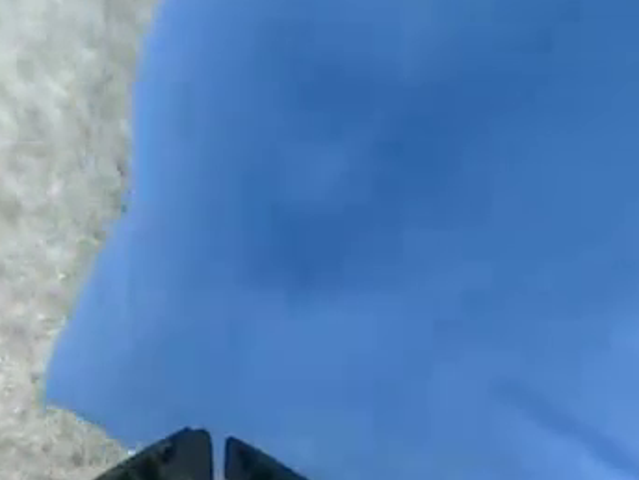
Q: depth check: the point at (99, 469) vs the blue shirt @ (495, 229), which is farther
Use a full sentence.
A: Between the point at (99, 469) and the blue shirt @ (495, 229), the one lying at greater depth is the point at (99, 469).
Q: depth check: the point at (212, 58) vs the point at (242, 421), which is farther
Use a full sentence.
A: Between the point at (212, 58) and the point at (242, 421), the one lying at greater depth is the point at (242, 421).
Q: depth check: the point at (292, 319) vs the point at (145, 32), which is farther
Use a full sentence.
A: Between the point at (292, 319) and the point at (145, 32), the one lying at greater depth is the point at (292, 319).
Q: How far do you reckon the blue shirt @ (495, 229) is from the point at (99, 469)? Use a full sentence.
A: Measured point to point, the blue shirt @ (495, 229) and the point at (99, 469) are 9.6 cm apart.
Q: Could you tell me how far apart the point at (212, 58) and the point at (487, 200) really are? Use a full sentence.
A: The point at (487, 200) lies at a distance from the point at (212, 58) of about 5.2 cm.
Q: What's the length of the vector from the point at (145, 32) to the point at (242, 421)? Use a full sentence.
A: The point at (145, 32) and the point at (242, 421) are 7.8 cm apart.
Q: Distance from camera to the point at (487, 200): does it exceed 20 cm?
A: Nope
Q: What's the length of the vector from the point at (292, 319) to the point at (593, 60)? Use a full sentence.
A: A straight line from the point at (292, 319) to the point at (593, 60) would be 6.7 cm long.
